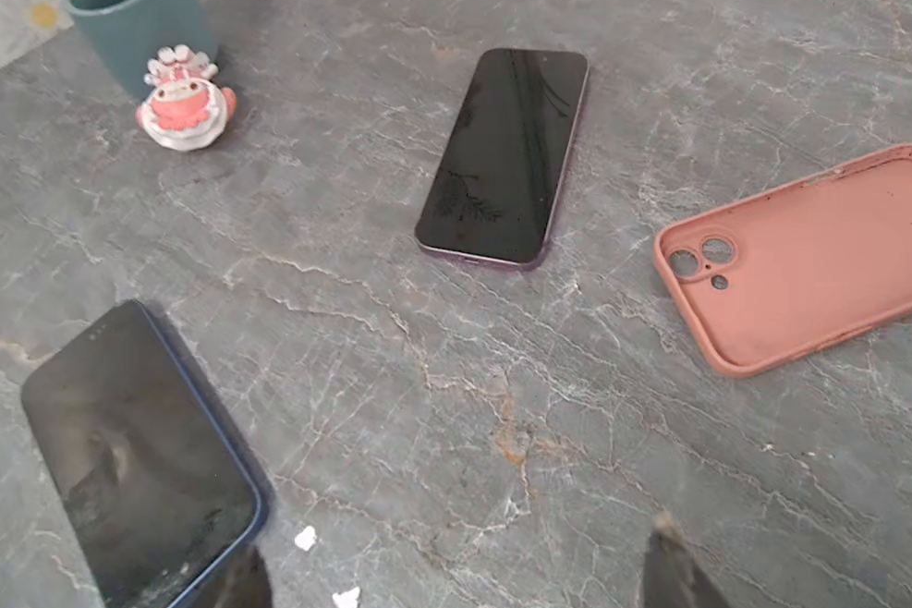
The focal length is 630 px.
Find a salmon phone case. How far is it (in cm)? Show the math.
Location: (857, 247)
Edge pixels: (812, 177), (868, 330)
Apparent size = √((868 - 812)² + (330 - 177)²) = 163 px
Real size ≈ 7.8 cm
Distance = focal length · real size / apparent size = 630 · 7.8 / 163 = 30.1 cm
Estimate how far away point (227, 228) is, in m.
0.372
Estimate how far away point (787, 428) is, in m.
0.259
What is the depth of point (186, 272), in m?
0.360
